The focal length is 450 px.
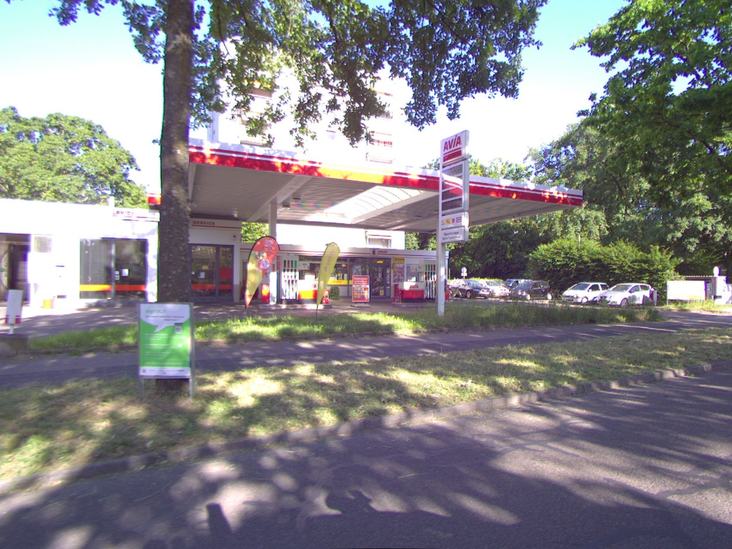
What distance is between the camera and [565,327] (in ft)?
47.2

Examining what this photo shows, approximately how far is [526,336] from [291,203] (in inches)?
543

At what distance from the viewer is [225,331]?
11270mm

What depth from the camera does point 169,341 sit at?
220 inches

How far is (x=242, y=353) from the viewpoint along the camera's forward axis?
30.6 ft

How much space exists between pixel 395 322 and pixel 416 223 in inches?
663

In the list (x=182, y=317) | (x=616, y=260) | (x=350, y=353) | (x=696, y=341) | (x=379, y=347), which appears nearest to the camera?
(x=182, y=317)

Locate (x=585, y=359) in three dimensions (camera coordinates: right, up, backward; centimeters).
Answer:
(441, -164, -881)

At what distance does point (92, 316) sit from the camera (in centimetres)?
1567

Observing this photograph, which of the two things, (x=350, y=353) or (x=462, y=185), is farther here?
(x=462, y=185)

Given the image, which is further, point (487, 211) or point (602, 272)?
point (602, 272)

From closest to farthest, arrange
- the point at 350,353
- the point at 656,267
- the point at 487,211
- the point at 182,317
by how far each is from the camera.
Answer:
the point at 182,317 → the point at 350,353 → the point at 487,211 → the point at 656,267

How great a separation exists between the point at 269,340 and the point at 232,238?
15206mm

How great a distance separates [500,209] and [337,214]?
33.1ft

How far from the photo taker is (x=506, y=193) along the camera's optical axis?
18394 mm

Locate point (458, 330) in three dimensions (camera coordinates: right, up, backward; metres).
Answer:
(2.76, -1.62, -13.34)

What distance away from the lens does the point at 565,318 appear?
1650 cm

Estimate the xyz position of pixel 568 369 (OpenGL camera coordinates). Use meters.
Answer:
(3.60, -1.62, -7.80)

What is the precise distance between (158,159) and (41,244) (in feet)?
60.7

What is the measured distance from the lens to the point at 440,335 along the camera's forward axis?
1232 cm

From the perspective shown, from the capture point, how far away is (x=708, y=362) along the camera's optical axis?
9.13 m

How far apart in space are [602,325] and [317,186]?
11.6 meters

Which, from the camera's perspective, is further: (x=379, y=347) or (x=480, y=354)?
(x=379, y=347)
